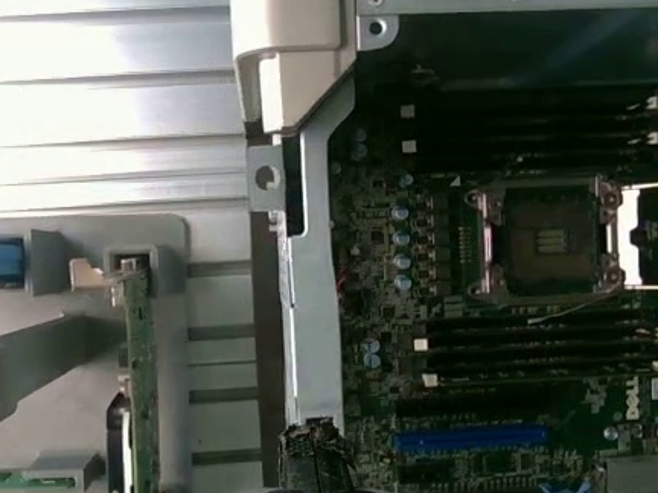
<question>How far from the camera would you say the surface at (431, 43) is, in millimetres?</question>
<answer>263 mm</answer>
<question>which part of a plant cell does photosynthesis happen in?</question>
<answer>the chloroplasts</answer>
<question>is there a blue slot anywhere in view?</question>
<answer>yes, near the bottom right</answer>
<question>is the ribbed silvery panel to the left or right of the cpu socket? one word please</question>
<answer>left</answer>
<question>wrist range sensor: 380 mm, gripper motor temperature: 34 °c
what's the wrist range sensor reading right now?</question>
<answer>the wrist range sensor reads 380 mm.</answer>
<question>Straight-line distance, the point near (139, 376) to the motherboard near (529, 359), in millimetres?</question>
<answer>229 mm</answer>
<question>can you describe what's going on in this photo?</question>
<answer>it's a close look down at some opened-up computer hardware. a dark circuit board with a cpu socket and rows of memory slots fills the right side, while the left has a ribbed silvery metal panel and a grey tray holding a narrow green board on its edge. a dark gripper tip pokes in from the bottom.</answer>
